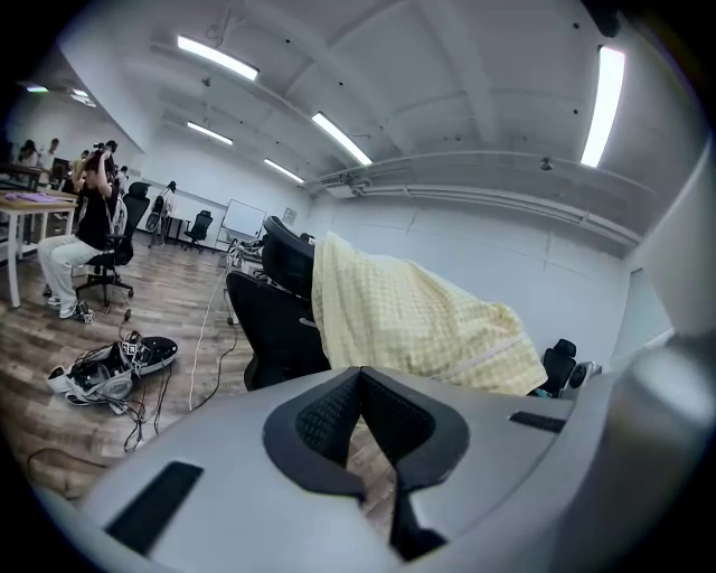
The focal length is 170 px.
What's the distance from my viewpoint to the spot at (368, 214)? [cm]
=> 394.0 centimeters.
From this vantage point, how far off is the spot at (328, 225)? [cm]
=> 487.4 centimeters.
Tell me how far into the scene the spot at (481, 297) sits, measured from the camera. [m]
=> 2.189 meters.
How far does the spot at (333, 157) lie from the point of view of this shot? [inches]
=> 136.1 inches.
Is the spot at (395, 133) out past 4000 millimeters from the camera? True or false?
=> False.
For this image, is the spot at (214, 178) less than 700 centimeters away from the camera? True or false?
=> True.
